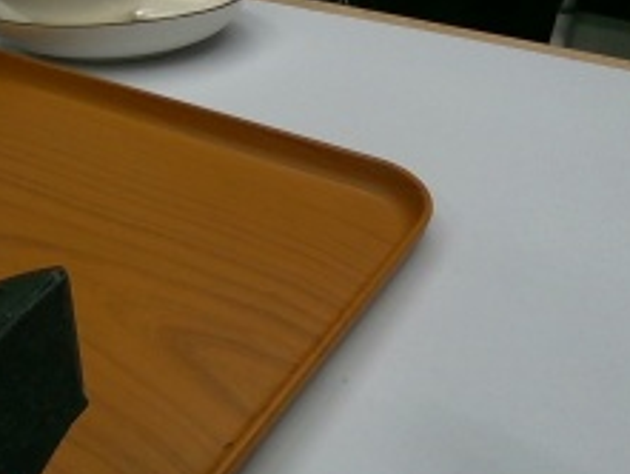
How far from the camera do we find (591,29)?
1633mm

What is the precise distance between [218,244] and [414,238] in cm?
7.1

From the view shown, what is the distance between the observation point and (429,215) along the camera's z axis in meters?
0.226

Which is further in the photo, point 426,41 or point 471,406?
point 426,41

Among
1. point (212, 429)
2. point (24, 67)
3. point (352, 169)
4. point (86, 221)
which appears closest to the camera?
point (212, 429)

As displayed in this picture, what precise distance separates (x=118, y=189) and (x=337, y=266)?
10.1cm

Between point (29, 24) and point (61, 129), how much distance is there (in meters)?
0.090

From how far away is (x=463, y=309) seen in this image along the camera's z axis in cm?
20.7

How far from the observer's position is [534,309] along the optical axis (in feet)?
0.682

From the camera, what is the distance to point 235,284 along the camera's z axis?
8.24 inches

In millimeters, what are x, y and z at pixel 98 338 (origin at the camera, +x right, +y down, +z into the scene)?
(-66, 31, 187)

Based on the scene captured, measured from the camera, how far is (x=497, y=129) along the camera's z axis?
1.054 ft

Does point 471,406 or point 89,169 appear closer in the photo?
point 471,406

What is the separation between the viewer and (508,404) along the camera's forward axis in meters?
0.174

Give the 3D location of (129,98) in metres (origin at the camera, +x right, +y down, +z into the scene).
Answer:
(-0.092, -0.069, 0.313)

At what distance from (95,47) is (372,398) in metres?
0.275

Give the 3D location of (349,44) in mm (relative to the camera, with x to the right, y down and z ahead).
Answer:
(23, -127, 417)

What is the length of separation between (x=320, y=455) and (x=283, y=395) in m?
0.018

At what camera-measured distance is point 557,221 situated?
0.254m

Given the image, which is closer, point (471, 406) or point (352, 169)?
point (471, 406)

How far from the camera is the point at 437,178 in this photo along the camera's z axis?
0.277m

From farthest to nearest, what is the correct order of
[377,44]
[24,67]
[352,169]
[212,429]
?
[377,44], [24,67], [352,169], [212,429]

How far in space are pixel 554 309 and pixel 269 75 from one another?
22.8 cm
